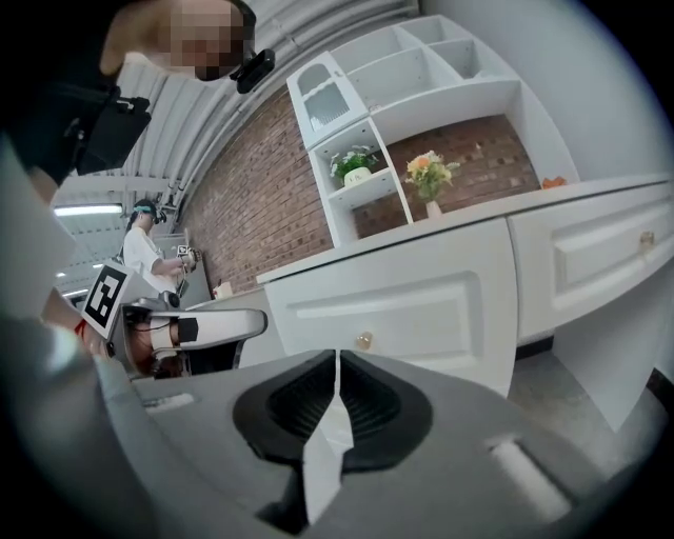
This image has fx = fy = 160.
At which pixel can you see any desk drawer, and how far away, in millimeters? -> [404, 306], 179 mm
Give a pixel on a scale, and its distance along the optical axis in millimeters. -> no scale visible
